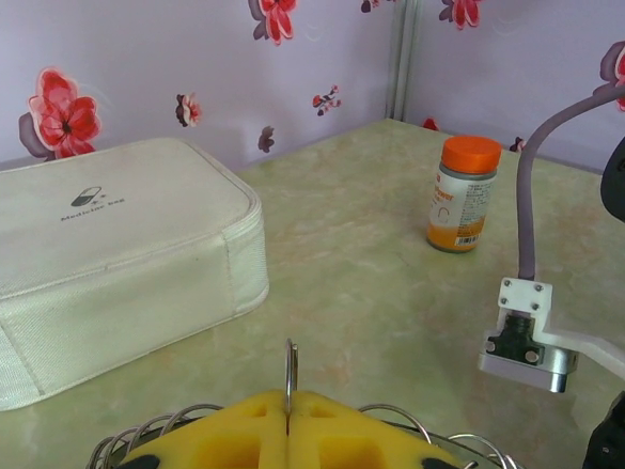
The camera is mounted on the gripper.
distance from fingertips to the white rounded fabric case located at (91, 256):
24.2 cm
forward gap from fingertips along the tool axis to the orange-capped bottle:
30.9 cm
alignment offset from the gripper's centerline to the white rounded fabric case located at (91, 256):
13.9 cm to the left / 7.1 cm down
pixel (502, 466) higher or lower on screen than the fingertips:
lower
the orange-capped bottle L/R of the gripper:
right
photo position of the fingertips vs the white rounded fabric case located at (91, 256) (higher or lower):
lower
